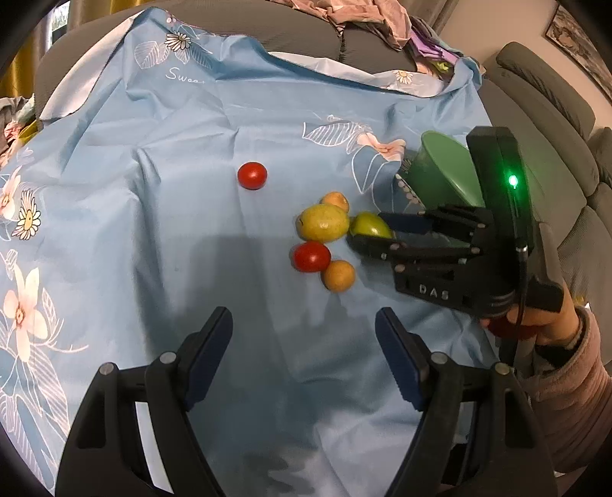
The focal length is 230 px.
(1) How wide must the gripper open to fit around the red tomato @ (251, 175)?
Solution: Close to 0.029 m.
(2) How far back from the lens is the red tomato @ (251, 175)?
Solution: 0.209 m from the camera.
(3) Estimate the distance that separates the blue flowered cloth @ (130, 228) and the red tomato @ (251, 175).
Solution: Somewhere around 0.120 m.
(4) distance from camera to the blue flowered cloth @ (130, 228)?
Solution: The blue flowered cloth @ (130, 228) sits about 0.135 m away.
